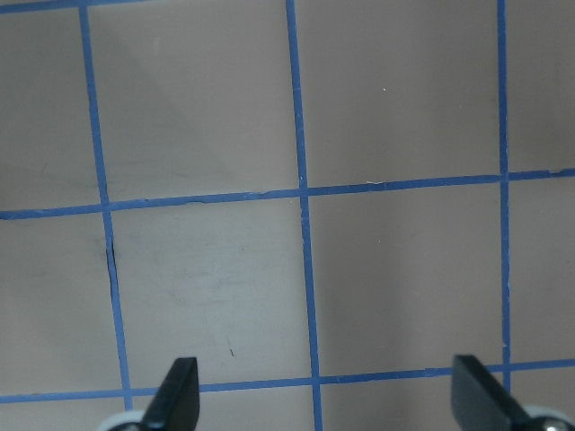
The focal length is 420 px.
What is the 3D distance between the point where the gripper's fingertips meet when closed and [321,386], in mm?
397

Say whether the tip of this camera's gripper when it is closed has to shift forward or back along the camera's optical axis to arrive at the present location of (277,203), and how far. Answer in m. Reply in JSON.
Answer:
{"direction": "forward", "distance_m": 0.340}

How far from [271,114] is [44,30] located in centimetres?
28.1

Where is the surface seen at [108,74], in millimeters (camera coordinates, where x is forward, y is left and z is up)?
(486, 214, 165)

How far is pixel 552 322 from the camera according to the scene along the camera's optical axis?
51.4cm

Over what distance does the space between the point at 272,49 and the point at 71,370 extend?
0.467 meters

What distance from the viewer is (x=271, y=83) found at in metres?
0.486

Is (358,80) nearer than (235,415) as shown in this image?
Yes

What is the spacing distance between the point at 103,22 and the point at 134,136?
0.133 m

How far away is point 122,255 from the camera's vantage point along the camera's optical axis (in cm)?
50.8

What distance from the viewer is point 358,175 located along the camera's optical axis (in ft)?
1.629

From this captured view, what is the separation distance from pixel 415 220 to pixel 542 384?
0.877 ft

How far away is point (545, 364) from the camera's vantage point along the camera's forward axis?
1.705 feet

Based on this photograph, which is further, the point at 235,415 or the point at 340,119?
the point at 235,415

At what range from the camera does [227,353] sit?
20.46 inches

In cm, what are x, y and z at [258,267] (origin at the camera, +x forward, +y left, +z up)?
(50.9, 4.0, -6.4)

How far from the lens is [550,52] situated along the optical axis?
481 millimetres

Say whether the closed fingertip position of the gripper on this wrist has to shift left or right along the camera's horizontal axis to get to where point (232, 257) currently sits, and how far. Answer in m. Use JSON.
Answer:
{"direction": "left", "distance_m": 0.084}

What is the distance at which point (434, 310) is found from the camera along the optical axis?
1.682ft

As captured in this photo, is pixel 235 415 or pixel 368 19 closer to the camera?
pixel 368 19

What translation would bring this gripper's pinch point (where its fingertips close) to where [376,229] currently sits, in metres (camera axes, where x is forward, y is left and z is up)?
(0.343, -0.092, 0.041)

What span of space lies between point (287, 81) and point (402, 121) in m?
0.144

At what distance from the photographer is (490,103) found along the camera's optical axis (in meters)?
0.487

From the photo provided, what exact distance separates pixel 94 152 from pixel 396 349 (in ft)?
1.442

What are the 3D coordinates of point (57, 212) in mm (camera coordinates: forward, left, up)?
(503, 283, 3)
